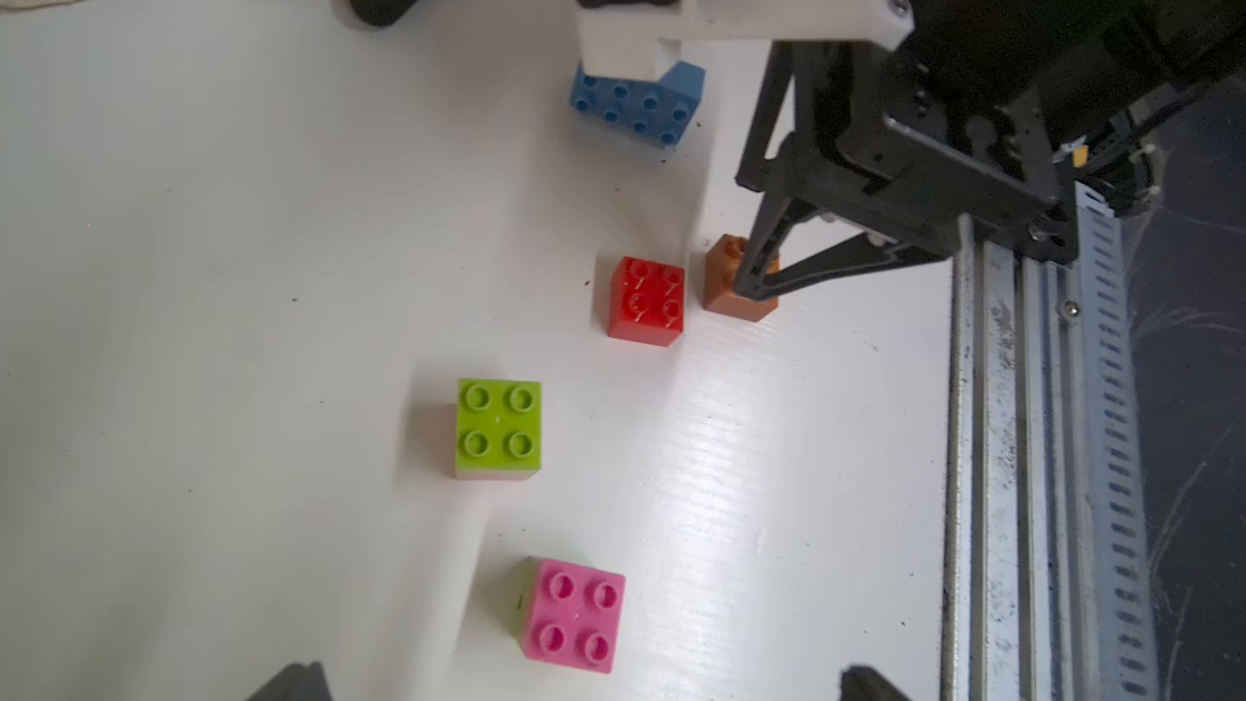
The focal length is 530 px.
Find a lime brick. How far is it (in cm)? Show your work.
Pixel: (497, 451)
Edge pixels: (498, 380), (498, 478)
Size in the image = 478 - 380 = 98 px
Real size ≈ 3.4 cm
Depth = focal length · real size / size in the image = 530 · 3.4 / 98 = 18.4 cm
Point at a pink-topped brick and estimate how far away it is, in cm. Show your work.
Pixel: (570, 630)
Edge pixels: (526, 607), (618, 624)
Size in the image = √((618 - 526)² + (624 - 607)²) = 94 px
Real size ≈ 3.4 cm
Depth = focal length · real size / size in the image = 530 · 3.4 / 94 = 19.2 cm
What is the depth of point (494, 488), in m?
0.226
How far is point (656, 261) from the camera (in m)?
0.271
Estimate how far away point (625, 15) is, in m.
0.153
